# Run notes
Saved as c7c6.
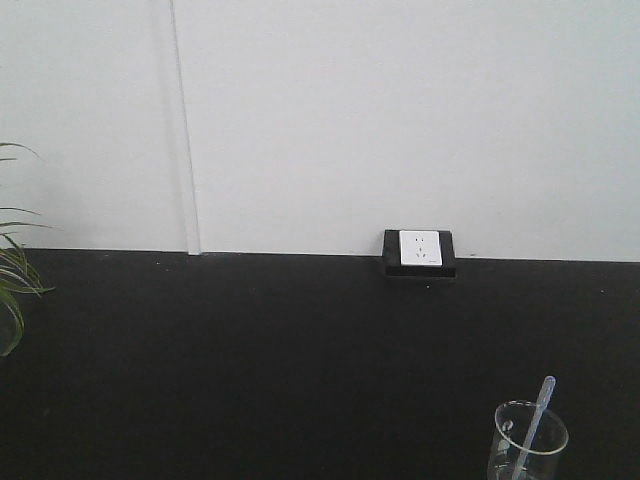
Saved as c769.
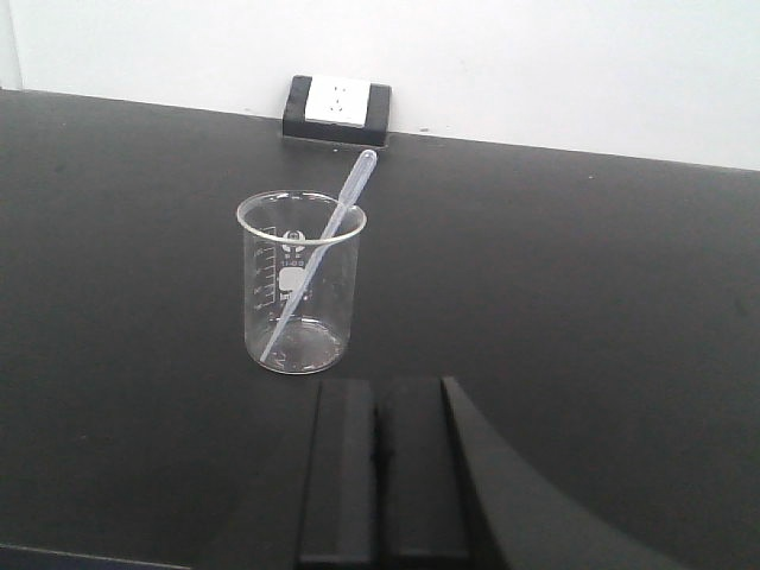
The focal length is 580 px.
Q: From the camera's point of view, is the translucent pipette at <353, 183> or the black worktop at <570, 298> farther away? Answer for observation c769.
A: The black worktop is further away.
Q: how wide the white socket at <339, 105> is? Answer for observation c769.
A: Roughly 8.7 centimeters.
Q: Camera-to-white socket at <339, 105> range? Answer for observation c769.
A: Close to 83.4 centimeters.
